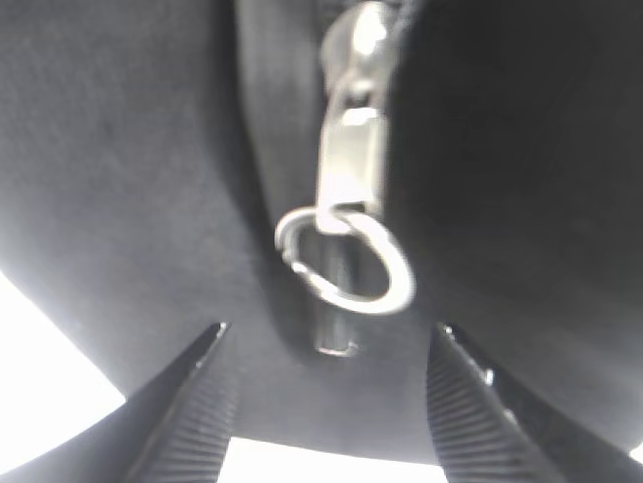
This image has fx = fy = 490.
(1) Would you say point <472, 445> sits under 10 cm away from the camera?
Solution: Yes.
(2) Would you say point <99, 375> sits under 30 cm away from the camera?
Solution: Yes.
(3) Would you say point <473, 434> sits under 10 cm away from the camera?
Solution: Yes.
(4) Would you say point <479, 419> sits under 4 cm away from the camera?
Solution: No.
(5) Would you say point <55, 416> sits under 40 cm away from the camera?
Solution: Yes.
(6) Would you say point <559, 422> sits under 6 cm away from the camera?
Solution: No.
